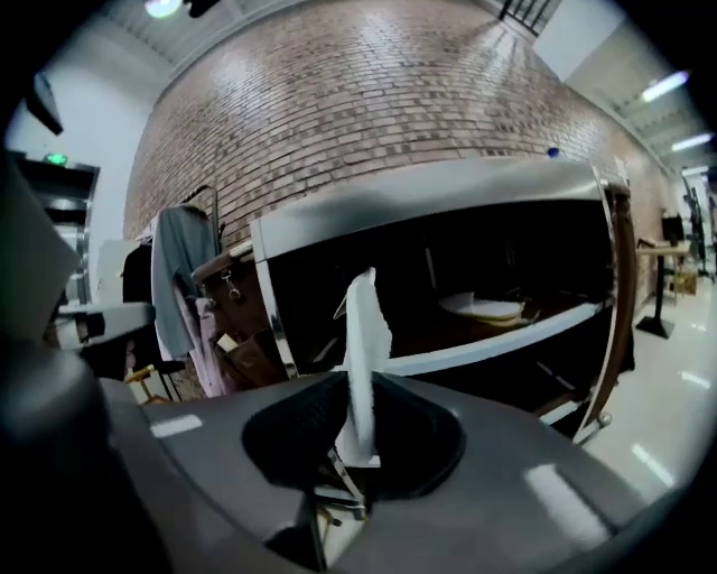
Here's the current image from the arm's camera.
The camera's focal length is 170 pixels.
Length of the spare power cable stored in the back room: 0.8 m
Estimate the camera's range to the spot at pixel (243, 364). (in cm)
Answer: 28.9
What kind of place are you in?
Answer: You are in an indoor room with a brick wall, a shiny pale floor and bright ceiling lights.
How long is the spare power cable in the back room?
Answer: 0.8 m
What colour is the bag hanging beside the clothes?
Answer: The bag is brown.
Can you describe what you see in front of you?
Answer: A black-tipped gripper holds a thin white item in front of a dark shelving unit with metallic trim, with hanging clothes and a brown bag to the left and a brick wall behind.
